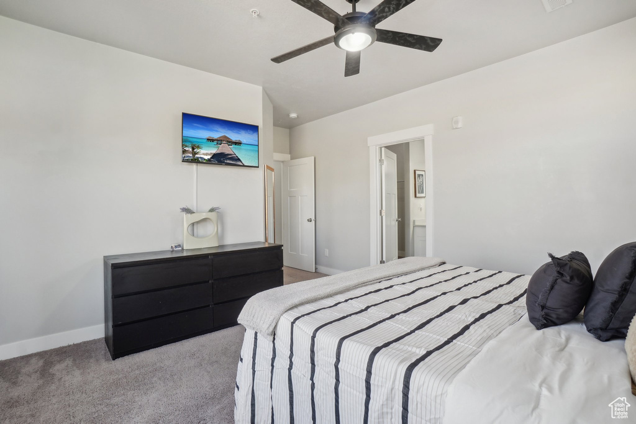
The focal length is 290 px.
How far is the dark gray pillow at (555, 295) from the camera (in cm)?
111.5
